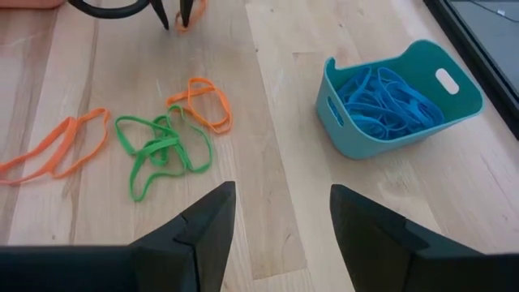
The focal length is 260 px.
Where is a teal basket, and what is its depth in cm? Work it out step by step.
Position in the image: (424, 59)
Opposite edges: (319, 117), (463, 71)
Size in the image = √((463 - 319)² + (117 - 71)²) = 151 px
Real size ≈ 15.9 cm
Depth = focal length · real size / size in the image = 260 · 15.9 / 151 = 27.4 cm
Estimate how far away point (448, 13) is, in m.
0.39
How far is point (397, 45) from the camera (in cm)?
37.1
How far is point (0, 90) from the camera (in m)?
0.26
